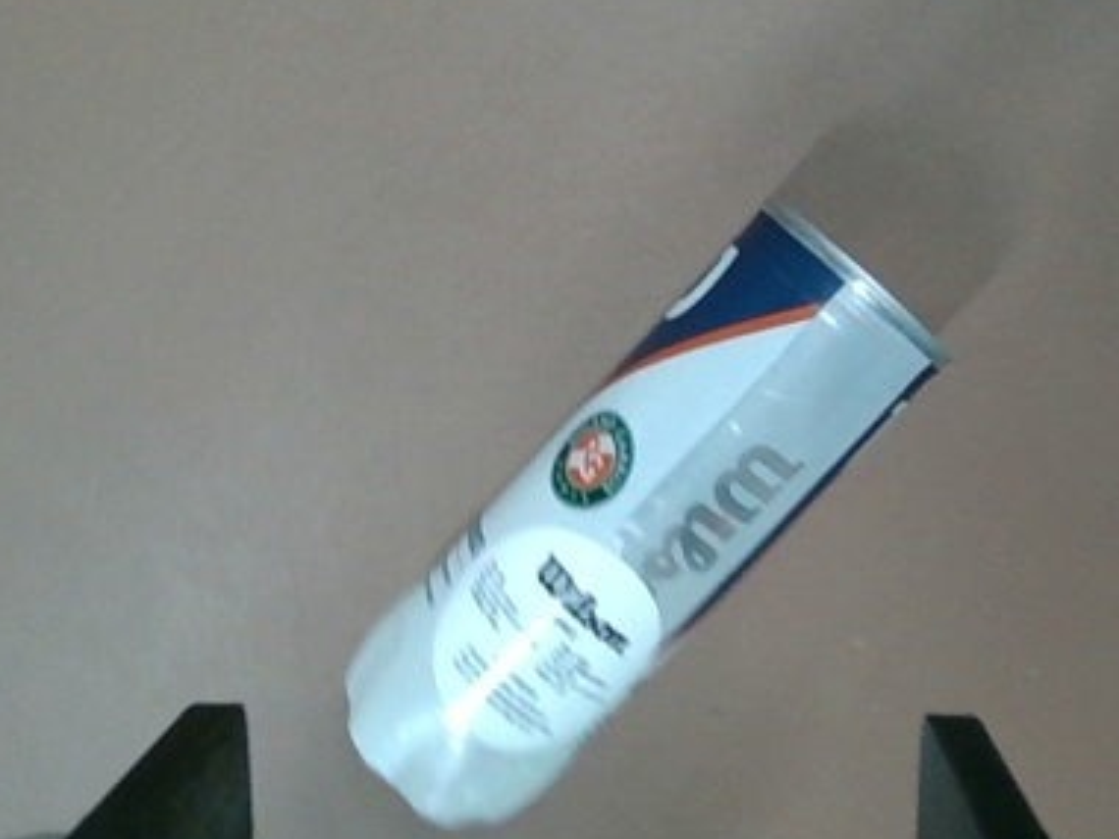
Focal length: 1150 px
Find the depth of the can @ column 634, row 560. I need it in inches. 12.7 inches from the camera.
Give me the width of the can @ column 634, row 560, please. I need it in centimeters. 6.7 centimeters, roughly.
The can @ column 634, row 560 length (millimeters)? I'd say 207 millimeters.
